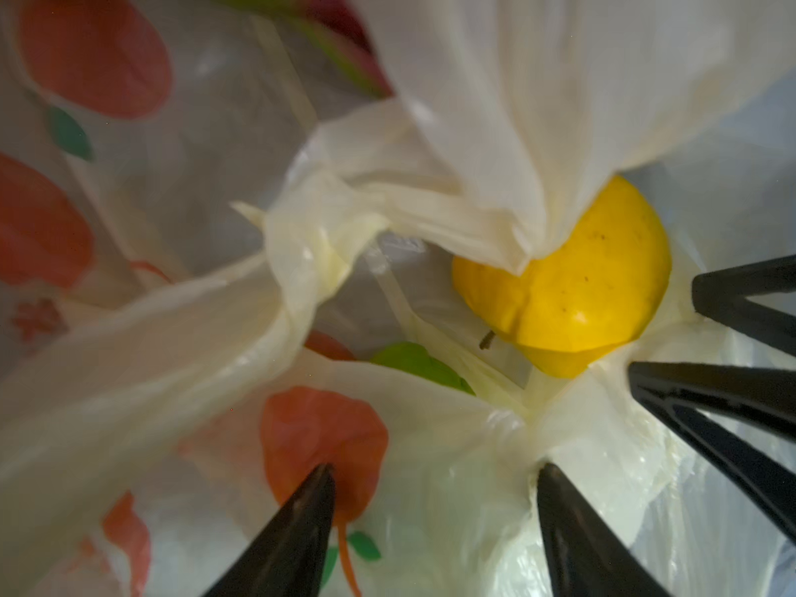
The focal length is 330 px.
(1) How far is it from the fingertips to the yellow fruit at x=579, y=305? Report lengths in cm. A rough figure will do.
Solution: Approximately 7 centimeters.
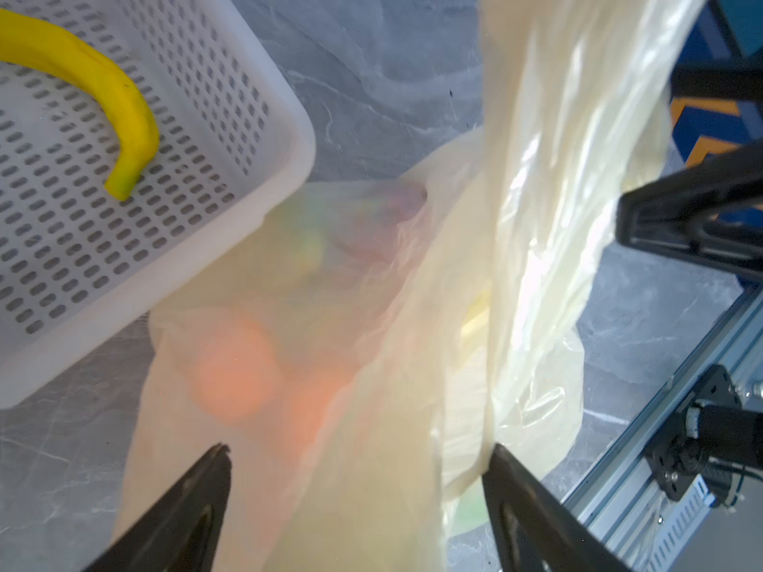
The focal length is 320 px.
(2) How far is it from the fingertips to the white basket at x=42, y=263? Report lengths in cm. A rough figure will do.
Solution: Approximately 27 centimeters.
